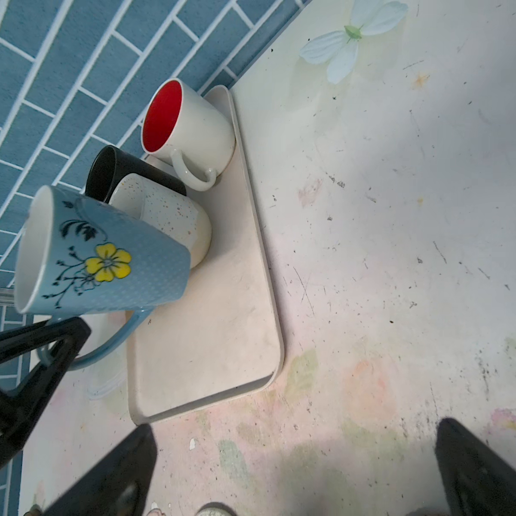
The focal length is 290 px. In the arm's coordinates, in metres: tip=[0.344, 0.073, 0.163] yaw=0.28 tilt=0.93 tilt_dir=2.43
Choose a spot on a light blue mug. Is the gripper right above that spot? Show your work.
Light blue mug: at (123, 263)
Going straight down, the gripper lands at: (412, 392)
Gap right in the image ≈ -0.154 m
Gap up in the image ≈ 0.085 m
Image right, in the arm's axes = (cos(yaw), sin(yaw)) = (cos(0.28), sin(0.28)) = (0.961, 0.276)
Image up, in the arm's axes = (-sin(yaw), cos(yaw)) = (-0.276, 0.961)
Move = gap right × image right + gap up × image up = -0.154 × (0.961, 0.276) + 0.085 × (-0.276, 0.961) = (-0.171, 0.039) m
Target = tip + move = (0.344, 0.073) + (-0.171, 0.039) = (0.173, 0.112) m
Length of the move = √((-0.171)² + 0.039²) = 0.175 m
Lined up (within 0.02 m)? 0.175 ≥ 0.02, so no
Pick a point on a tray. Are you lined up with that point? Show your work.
Tray: at (230, 357)
Going straight down, the gripper lands at: (412, 392)
Gap right in the image ≈ -0.184 m
Gap up in the image ≈ 0.023 m
Image right, in the arm's axes = (cos(yaw), sin(yaw)) = (cos(0.28), sin(0.28)) = (0.961, 0.276)
Image up, in the arm's axes = (-sin(yaw), cos(yaw)) = (-0.276, 0.961)
Move = gap right × image right + gap up × image up = -0.184 × (0.961, 0.276) + 0.023 × (-0.276, 0.961) = (-0.183, -0.029) m
Target = tip + move = (0.344, 0.073) + (-0.183, -0.029) = (0.161, 0.044) m
Length of the move = √((-0.183)² + (-0.029)²) = 0.185 m
Lined up (within 0.02 m)? 0.185 ≥ 0.02, so no
